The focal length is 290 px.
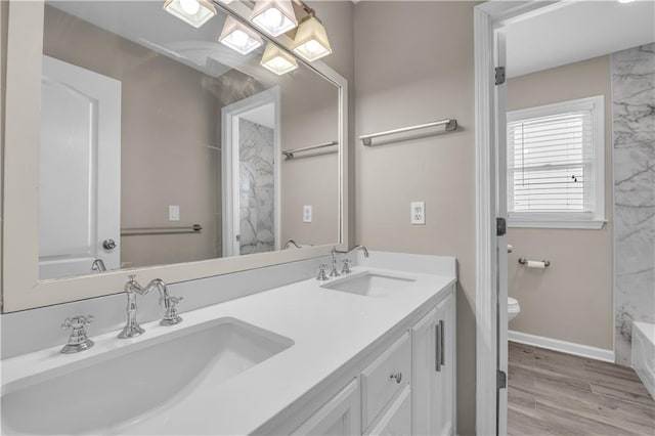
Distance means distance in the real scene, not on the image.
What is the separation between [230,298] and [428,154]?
1168mm

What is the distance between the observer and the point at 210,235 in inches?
40.8

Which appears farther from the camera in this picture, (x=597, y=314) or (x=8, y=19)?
(x=597, y=314)

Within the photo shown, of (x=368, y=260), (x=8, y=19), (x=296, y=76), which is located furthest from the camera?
(x=368, y=260)

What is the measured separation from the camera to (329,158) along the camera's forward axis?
163 cm

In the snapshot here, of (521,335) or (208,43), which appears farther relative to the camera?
(521,335)

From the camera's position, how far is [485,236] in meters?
1.32

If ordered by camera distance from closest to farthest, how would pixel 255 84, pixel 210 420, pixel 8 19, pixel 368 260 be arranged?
1. pixel 210 420
2. pixel 8 19
3. pixel 255 84
4. pixel 368 260

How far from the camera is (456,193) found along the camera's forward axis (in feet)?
4.63

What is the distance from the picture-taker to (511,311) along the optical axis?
86.8 inches

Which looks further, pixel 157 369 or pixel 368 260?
pixel 368 260

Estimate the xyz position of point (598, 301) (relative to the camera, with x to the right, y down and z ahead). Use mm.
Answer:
(2152, 663, 2277)

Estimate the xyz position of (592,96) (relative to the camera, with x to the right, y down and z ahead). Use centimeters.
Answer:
(213, -98, 230)

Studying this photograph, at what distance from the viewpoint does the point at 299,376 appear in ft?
1.76

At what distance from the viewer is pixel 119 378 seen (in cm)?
64

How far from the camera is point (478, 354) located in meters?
1.34

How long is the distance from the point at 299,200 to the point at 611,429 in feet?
6.72

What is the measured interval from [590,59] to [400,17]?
185 centimetres

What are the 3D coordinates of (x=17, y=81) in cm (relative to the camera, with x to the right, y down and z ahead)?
(-68, -30, 63)

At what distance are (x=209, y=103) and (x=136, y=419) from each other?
3.09 feet

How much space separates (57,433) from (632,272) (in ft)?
10.5

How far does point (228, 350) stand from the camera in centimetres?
82

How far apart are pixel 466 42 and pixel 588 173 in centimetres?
181
